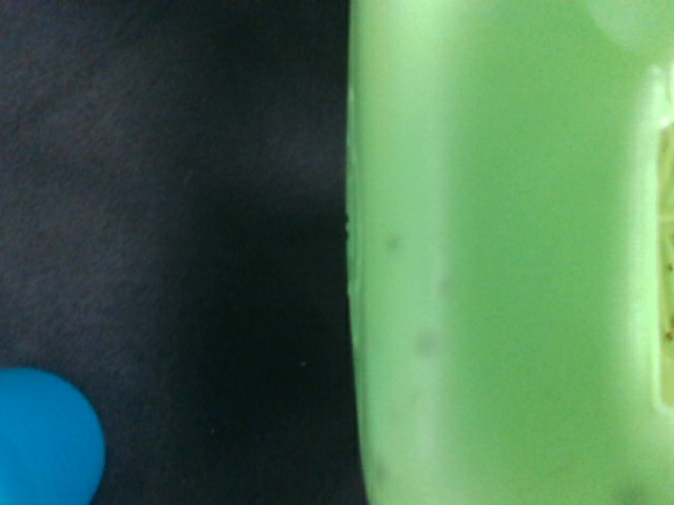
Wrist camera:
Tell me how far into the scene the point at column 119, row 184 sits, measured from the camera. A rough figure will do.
22 cm from the camera.

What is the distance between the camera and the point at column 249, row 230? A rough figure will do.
22 cm or so.

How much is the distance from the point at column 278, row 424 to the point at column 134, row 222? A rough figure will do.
9 cm or so.

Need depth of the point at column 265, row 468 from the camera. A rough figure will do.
Roughly 22 cm from the viewpoint.

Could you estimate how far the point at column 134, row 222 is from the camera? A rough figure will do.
The point at column 134, row 222 sits about 22 cm away.

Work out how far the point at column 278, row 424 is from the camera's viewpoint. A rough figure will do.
The depth is 22 cm.

